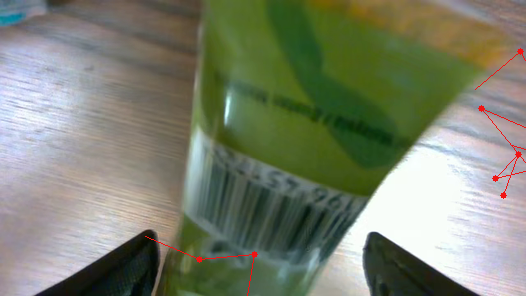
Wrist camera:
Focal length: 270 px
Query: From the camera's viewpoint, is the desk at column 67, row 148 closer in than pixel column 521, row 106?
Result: No.
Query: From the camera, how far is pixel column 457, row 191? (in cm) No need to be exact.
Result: 11
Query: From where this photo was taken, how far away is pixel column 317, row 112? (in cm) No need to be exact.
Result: 8
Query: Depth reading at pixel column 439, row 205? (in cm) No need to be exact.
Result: 12
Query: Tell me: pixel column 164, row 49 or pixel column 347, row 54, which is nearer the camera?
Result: pixel column 347, row 54
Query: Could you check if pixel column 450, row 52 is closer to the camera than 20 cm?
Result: Yes.
